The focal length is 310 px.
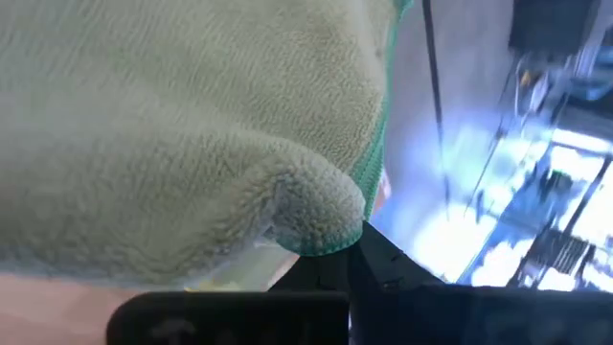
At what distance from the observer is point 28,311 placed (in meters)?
0.198

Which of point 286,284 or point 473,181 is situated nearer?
point 286,284

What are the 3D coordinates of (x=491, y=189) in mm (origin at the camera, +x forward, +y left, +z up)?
(3823, -2279, -185)

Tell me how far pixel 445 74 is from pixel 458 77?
20.5 centimetres

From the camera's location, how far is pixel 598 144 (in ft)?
11.492

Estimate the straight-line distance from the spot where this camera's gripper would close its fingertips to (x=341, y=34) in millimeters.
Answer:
91

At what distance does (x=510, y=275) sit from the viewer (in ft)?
11.664

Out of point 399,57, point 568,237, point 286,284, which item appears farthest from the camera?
point 568,237

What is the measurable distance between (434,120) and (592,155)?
271.4 cm

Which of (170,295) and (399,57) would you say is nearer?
(170,295)

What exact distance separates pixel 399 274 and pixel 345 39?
0.115m

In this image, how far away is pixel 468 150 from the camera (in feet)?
9.701

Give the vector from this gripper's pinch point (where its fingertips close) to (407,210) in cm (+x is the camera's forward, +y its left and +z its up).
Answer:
(242.7, -80.4, -27.6)

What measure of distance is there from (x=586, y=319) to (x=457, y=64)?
253.3 centimetres

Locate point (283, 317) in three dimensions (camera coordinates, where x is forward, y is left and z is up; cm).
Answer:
(3.5, 0.3, -1.6)

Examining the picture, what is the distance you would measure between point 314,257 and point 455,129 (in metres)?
2.822

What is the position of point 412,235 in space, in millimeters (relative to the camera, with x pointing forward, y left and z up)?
(2797, -942, -550)

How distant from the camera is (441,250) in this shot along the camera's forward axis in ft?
11.584

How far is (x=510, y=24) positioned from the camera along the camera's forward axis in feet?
8.355

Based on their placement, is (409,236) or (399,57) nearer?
(399,57)

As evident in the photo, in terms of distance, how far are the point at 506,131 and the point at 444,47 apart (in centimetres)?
194.9

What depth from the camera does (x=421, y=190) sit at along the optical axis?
2.578 metres

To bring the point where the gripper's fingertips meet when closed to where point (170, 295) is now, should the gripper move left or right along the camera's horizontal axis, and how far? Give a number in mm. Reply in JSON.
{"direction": "left", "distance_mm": 26}

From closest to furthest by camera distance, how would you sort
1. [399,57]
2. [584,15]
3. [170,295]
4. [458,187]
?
[170,295], [399,57], [584,15], [458,187]

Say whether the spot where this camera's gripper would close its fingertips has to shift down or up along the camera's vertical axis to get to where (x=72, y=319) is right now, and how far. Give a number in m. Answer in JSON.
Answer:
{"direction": "down", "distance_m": 0.085}

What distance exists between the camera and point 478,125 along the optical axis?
2.887 metres

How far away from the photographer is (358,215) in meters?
0.095
